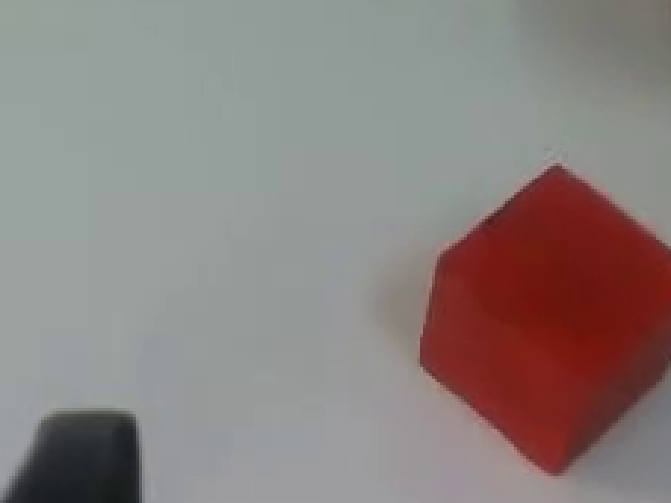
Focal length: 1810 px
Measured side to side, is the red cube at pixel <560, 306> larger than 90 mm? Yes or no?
no

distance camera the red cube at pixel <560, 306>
about 45.4 cm

